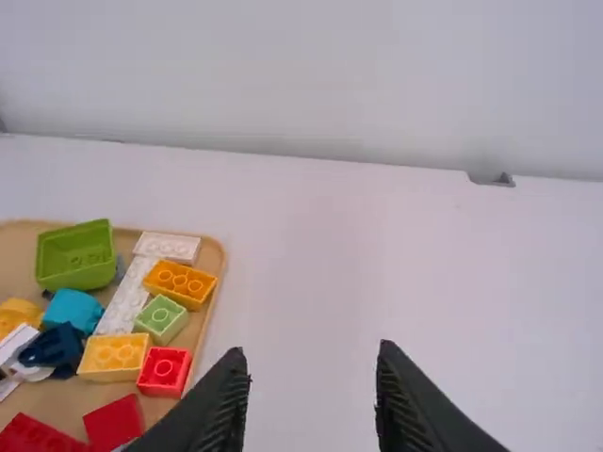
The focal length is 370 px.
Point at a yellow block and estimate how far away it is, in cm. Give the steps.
Pixel: (116, 356)
Edges: (82, 357), (144, 357)
Size in pixels = 144 - 82 = 62 px
Physical size ~ 4.7 cm
Distance = focal length * physical size / size in pixels = 370 * 4.7 / 62 = 28.0 cm
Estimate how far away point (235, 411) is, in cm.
7.9
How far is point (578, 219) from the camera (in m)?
0.490
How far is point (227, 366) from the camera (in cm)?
7.8
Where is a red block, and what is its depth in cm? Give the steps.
Pixel: (165, 372)
Edges: (143, 364), (186, 378)
Size in pixels = sqrt((186 - 143)**2 + (378 - 364)**2) = 45 px
Physical size ~ 3.6 cm
Distance = focal length * physical size / size in pixels = 370 * 3.6 / 45 = 29.6 cm
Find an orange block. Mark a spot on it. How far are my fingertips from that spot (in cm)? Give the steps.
Where the fingertips would meet: pixel (311, 363), depth ~ 9.5 cm
Orange block: pixel (180, 283), depth ~ 35.6 cm
Ahead = object depth - fingertip depth = 35.6 - 9.5 = 26.1 cm
Right of the fingertips ~ -12.6 cm
Down from the fingertips ~ 1.8 cm
Straight-line distance = sqrt(ahead**2 + right**2 + down**2) = sqrt(26.1**2 + (-12.6)**2 + 1.8**2) = 29.0 cm
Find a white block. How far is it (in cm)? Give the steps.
Pixel: (167, 247)
Edges: (137, 241), (197, 250)
Size in pixels = sqrt((197 - 137)**2 + (250 - 241)**2) = 61 px
Physical size ~ 6.8 cm
Distance = focal length * physical size / size in pixels = 370 * 6.8 / 61 = 41.2 cm
